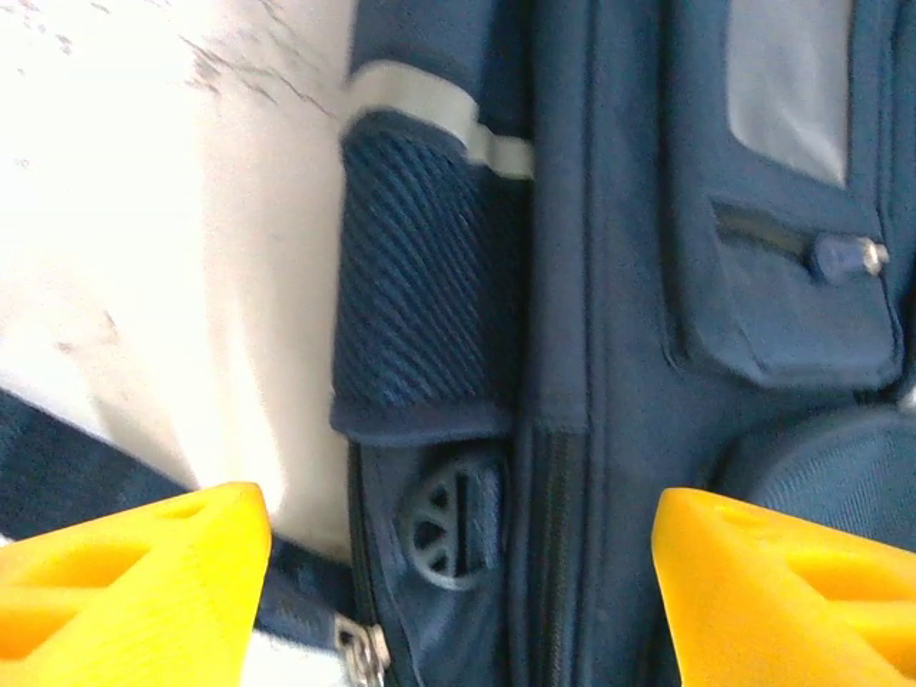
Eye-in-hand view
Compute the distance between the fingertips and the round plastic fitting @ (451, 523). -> 38 mm
